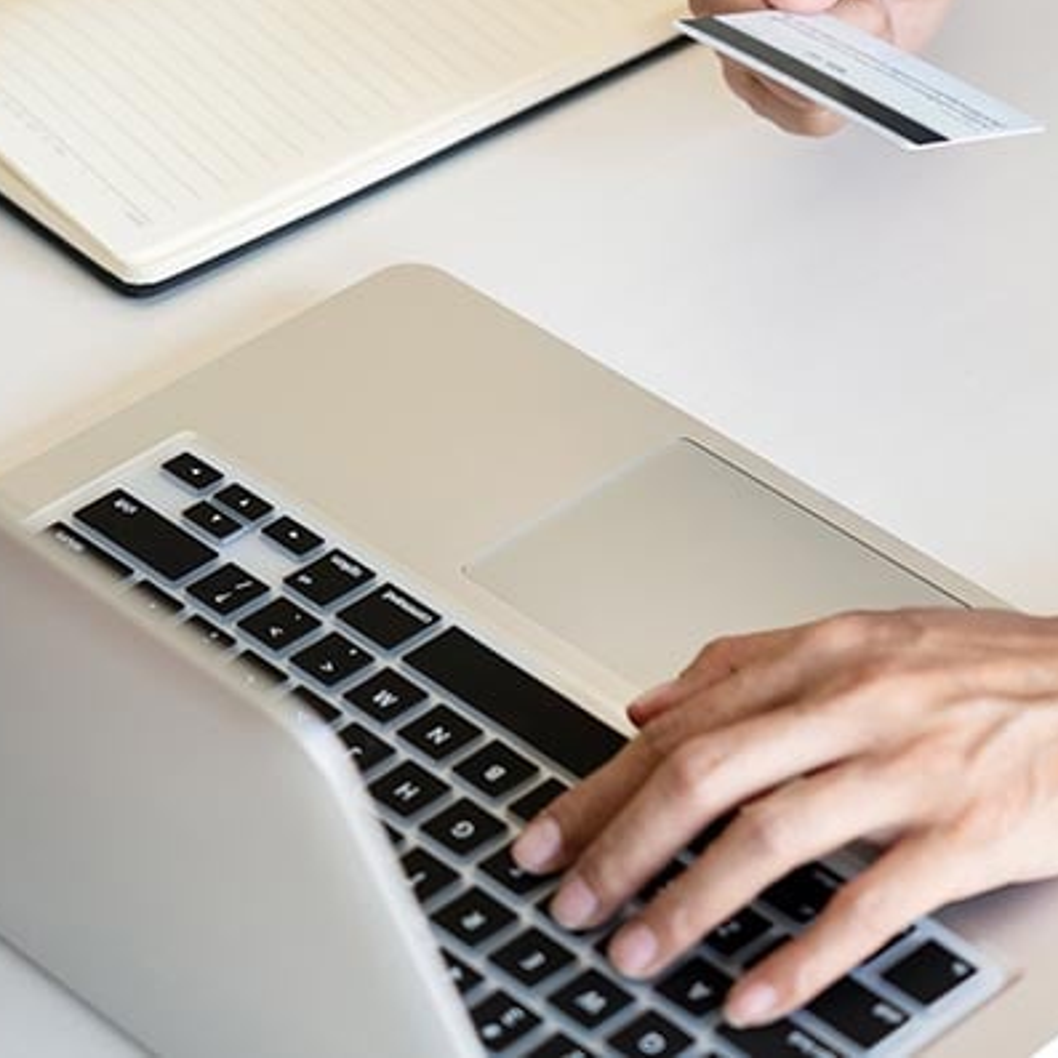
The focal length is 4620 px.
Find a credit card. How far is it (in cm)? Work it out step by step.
Position in the image: (862, 78)
Opposite edges: (678, 22), (1038, 131)
Size in the image = √((1038 − 678)² + (131 − 22)²) = 376 px
Actual size ≈ 9.4 cm
Distance from the camera = focal length × actual size ÷ size in the image = 4620 × 9.4 ÷ 376 = 115.5 cm
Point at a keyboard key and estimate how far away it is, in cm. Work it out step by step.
Position in the image: (515, 702)
Opposite edges: (422, 646), (608, 758)
Size in the image = √((608 − 422)² + (758 − 646)²) = 217 px
Actual size ≈ 4.8 cm
Distance from the camera = focal length × actual size ÷ size in the image = 4620 × 4.8 ÷ 217 = 102.2 cm
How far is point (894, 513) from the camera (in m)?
1.105
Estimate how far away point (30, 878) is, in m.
0.959
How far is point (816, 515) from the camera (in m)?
1.088
